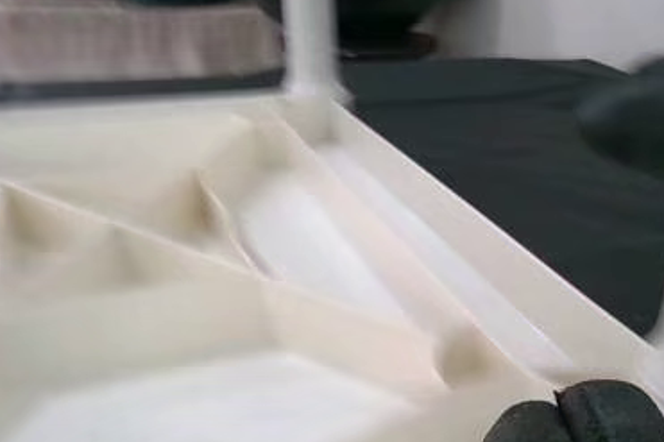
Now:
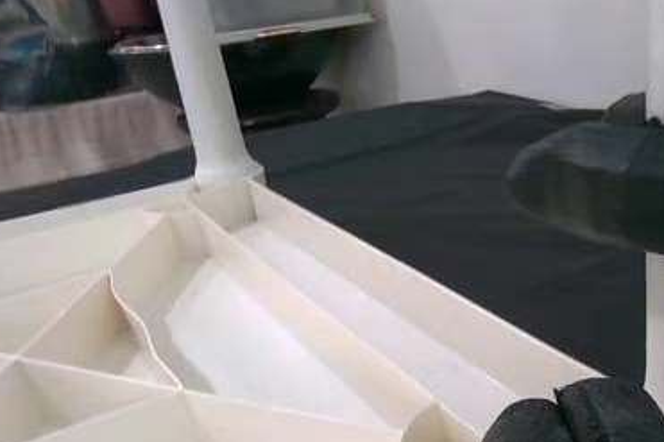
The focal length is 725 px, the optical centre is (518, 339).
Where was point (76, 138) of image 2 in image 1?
[183, 42]
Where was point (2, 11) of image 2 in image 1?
out of view
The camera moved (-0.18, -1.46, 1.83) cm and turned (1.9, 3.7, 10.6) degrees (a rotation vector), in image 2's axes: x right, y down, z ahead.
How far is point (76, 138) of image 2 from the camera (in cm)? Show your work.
In image 1: (183, 42)
Lens distortion: small
Corrected for the turn = (183, 42) rotated by (-1.9, -3.7, -10.6) degrees = (80, 132)
Parallax in y = 132 - 138 = -6 px, too small to triangulate
Depth: about 114.4 cm
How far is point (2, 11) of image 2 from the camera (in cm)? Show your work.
In image 1: out of view, so can't triangulate
Depth: about 103.4 cm
